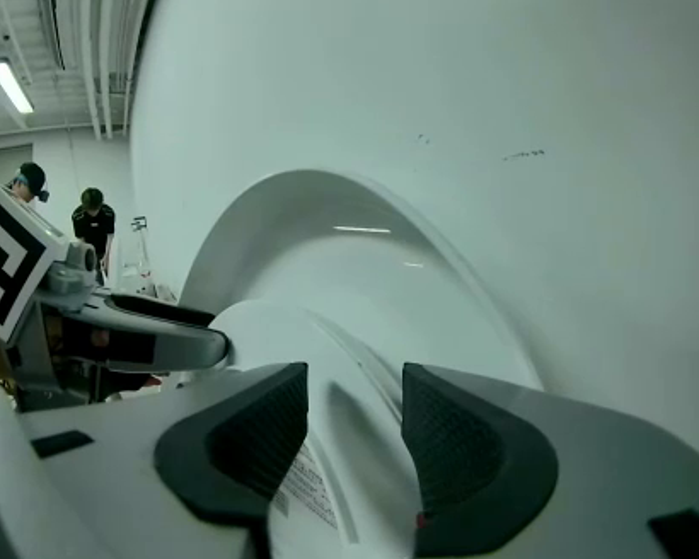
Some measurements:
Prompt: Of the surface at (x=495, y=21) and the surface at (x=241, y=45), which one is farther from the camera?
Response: the surface at (x=241, y=45)

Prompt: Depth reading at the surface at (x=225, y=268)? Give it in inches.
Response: 8.7 inches

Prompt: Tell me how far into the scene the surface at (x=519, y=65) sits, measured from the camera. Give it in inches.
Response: 3.9 inches

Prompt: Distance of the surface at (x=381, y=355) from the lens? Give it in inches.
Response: 6.0 inches

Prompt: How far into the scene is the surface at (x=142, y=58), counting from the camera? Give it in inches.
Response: 49.4 inches

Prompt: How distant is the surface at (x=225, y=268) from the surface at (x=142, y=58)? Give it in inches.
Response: 100.0 inches

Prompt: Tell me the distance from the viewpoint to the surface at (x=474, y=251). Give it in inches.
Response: 6.0 inches

